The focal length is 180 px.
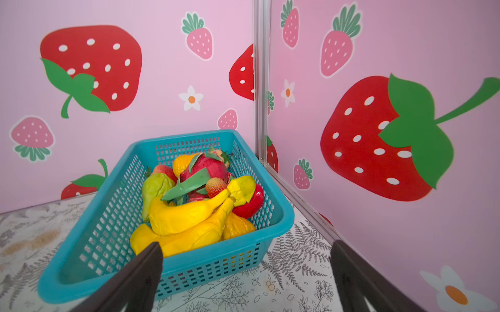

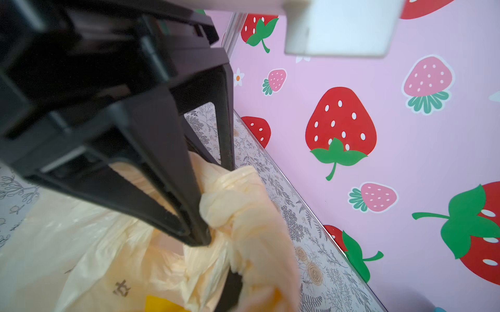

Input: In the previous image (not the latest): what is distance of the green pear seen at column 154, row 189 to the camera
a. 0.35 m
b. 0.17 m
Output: a.
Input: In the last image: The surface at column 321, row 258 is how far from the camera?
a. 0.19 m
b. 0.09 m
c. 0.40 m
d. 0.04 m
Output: c.
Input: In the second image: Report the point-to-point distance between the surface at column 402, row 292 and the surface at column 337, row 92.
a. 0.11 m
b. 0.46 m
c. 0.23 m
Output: b.
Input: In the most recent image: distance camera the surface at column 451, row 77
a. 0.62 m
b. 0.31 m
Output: b.
